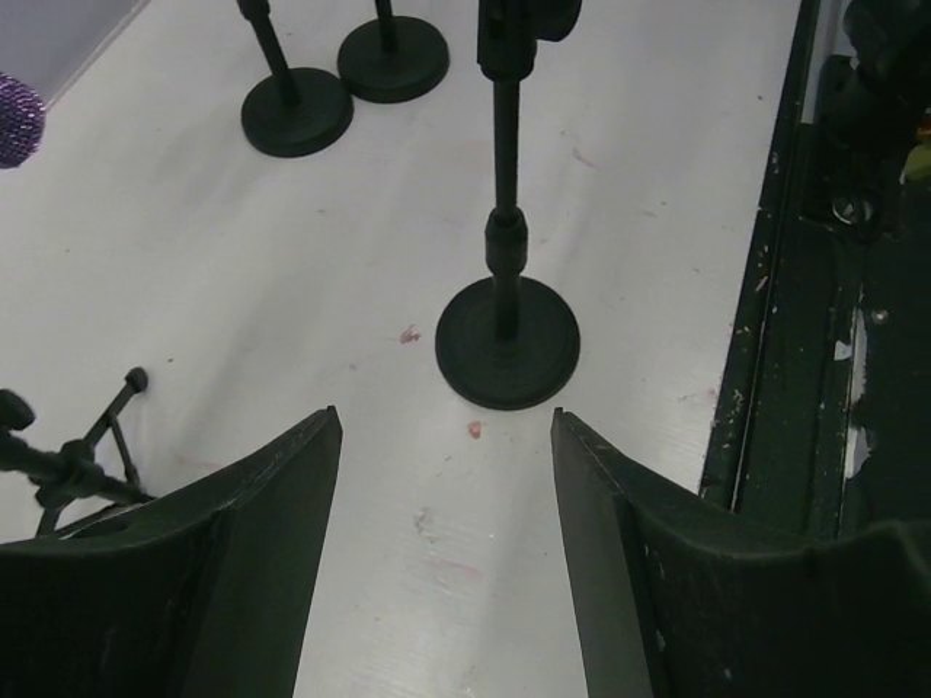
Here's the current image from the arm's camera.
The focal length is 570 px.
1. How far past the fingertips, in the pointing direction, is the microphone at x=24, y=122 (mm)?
131 millimeters
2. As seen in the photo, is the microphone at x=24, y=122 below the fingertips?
no
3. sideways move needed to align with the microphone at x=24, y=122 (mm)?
168 millimeters left
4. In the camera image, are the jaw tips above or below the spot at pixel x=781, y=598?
above
